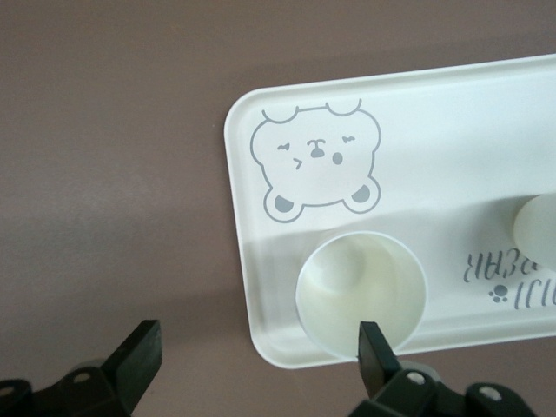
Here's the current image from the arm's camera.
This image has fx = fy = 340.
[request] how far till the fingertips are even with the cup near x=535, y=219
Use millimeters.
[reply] Roughly 92 millimeters
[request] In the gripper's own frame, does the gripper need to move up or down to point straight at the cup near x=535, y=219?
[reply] Up
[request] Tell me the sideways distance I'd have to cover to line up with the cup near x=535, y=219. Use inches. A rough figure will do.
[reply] 8 inches right
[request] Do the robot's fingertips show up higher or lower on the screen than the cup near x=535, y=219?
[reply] Lower
